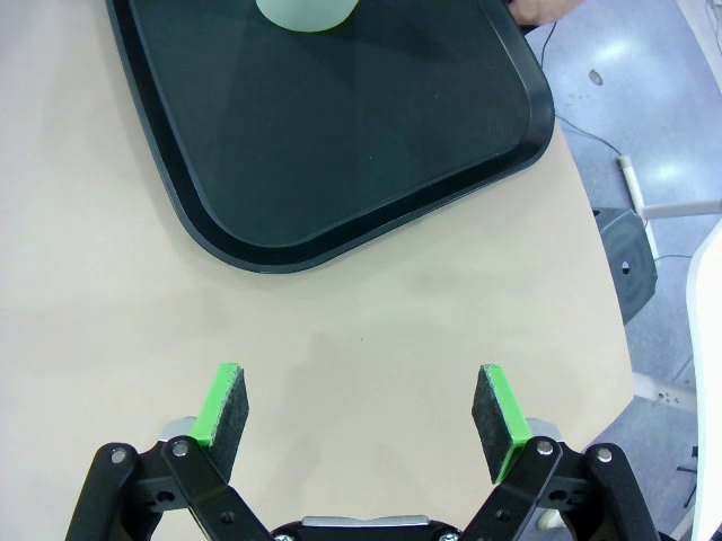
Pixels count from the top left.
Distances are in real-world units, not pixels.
Input: What is the distance between the point at [109, 487] and the point at [73, 418], measured point to point? Round it.
Output: roughly 18 centimeters
Input: I'm wondering how far the point at [28, 448] is from the point at [612, 363]. Round it.
Output: roughly 46 centimeters
Input: Distance of the point at [135, 336] from the lens? Round it.
Output: roughly 21 centimeters
Input: How far is the point at [319, 102] from me, looking through this camera? Round it.
Output: roughly 23 centimeters
Input: Quick one: depth of the point at [329, 86]? Round it.
Output: roughly 23 centimeters
Input: does the point at [612, 363] sit closer to the lens than the point at [28, 448] does
(yes/no)
Output: no
Input: How far is the point at [109, 487] from me, looking through this camera? Round it.
Output: roughly 7 centimeters
Input: How far does the camera sit from the point at [73, 418]? Round it.
Output: roughly 20 centimeters
